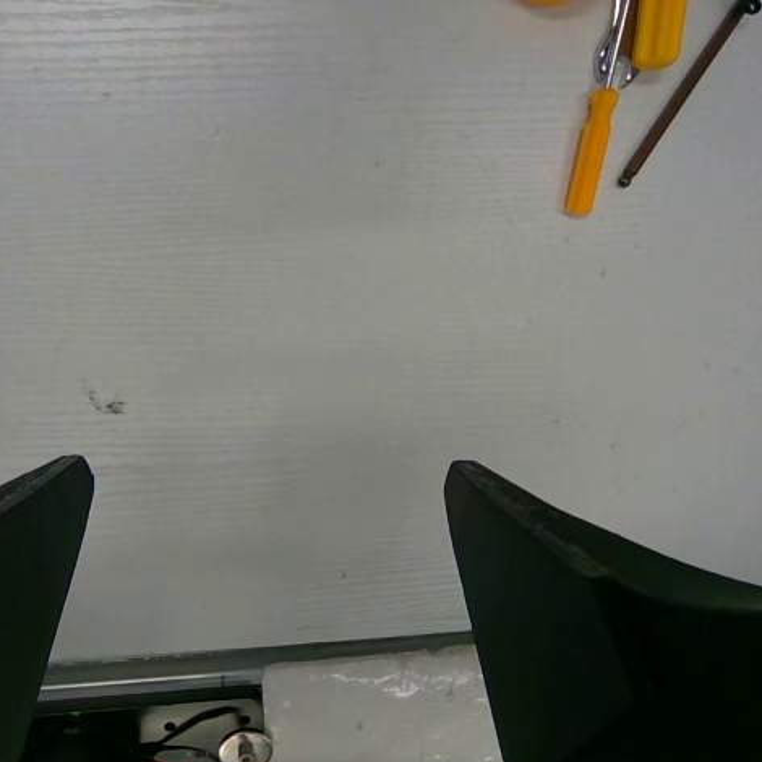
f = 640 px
Input: For alignment with the dark hex key at (684, 88), is a rightward move of the end effector required?
Output: Yes
Input: how far ahead of the gripper tips is the orange screwdriver at (590, 156) along its axis
Answer in centimeters. Tell me briefly.
Output: 16.7 centimetres or so.
Input: lateral offset of the orange screwdriver at (590, 156) from the gripper fingers, in centimeters? Tell me briefly.
Output: 13.2 centimetres right.
Input: How far does the hand have to reach forward to get level with the dark hex key at (684, 88), in centimeters? Tell me briefly.
Output: About 19.1 centimetres along the axis.
